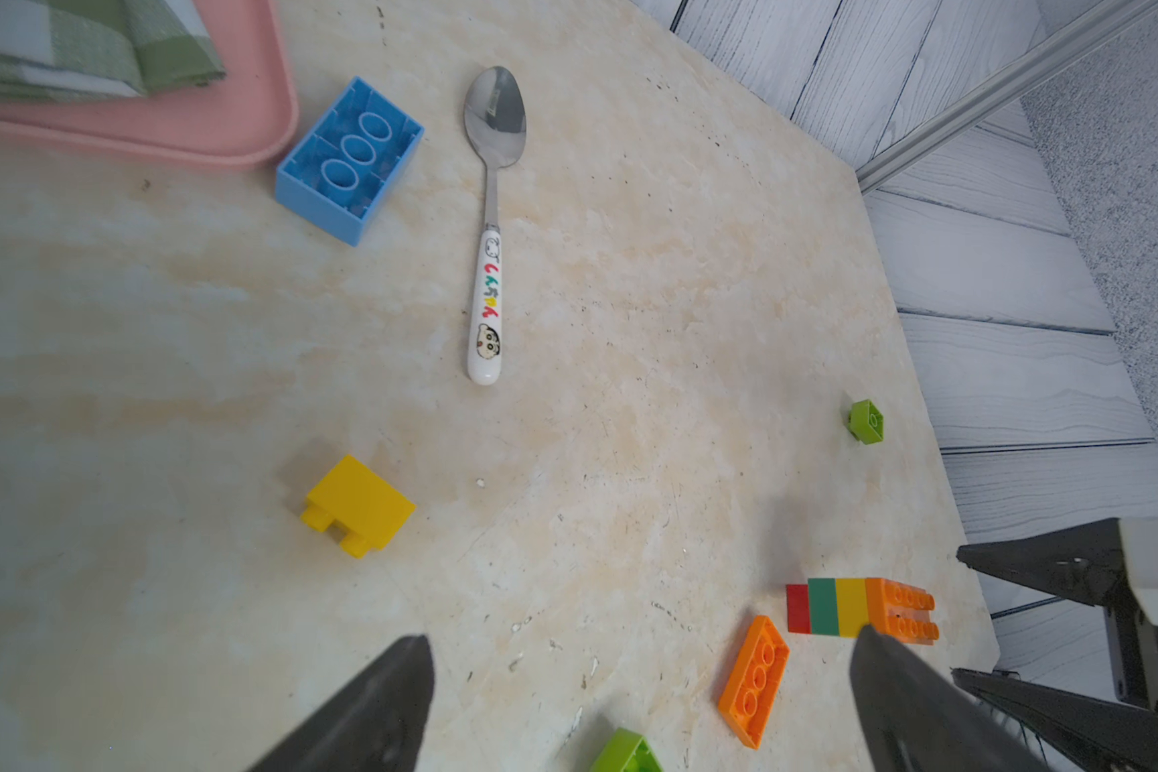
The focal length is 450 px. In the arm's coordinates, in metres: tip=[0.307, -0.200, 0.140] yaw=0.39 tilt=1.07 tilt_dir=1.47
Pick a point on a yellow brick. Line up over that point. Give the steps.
Yellow brick: at (357, 499)
Where the gripper would land: (430, 628)
Offset right in the image ≈ -0.039 m
Offset up in the image ≈ 0.042 m
Image right, in the arm's axes = (cos(yaw), sin(yaw)) = (cos(0.39), sin(0.39)) = (0.925, 0.380)
Image up, in the arm's axes = (-sin(yaw), cos(yaw)) = (-0.380, 0.925)
Move = offset right × image right + offset up × image up = -0.039 × (0.925, 0.380) + 0.042 × (-0.380, 0.925) = (-0.052, 0.024) m
Goal = tip + move = (0.307, -0.200) + (-0.052, 0.024) = (0.255, -0.176) m
Distance to move = √((-0.052)² + 0.024²) = 0.057 m
Lined up before moving (within 0.02 m)? 0.057 ≥ 0.02, so no
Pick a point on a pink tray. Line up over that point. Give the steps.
Pink tray: at (239, 143)
Where the gripper would land: (430, 628)
Offset right in the image ≈ -0.108 m
Offset up in the image ≈ 0.170 m
Image right, in the arm's axes = (cos(yaw), sin(yaw)) = (cos(0.39), sin(0.39)) = (0.925, 0.380)
Image up, in the arm's axes = (-sin(yaw), cos(yaw)) = (-0.380, 0.925)
Move = offset right × image right + offset up × image up = -0.108 × (0.925, 0.380) + 0.170 × (-0.380, 0.925) = (-0.165, 0.116) m
Goal = tip + move = (0.307, -0.200) + (-0.165, 0.116) = (0.142, -0.084) m
Distance to move = √((-0.165)² + 0.116²) = 0.202 m
Lined up before moving (within 0.02 m)? 0.202 ≥ 0.02, so no
